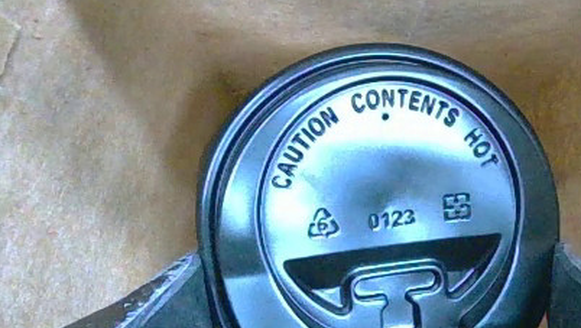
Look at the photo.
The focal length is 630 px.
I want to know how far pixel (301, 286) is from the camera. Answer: 11.8 cm.
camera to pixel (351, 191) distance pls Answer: 11.9 cm.
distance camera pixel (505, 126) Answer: 11.9 cm.
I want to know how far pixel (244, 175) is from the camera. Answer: 11.9 cm.
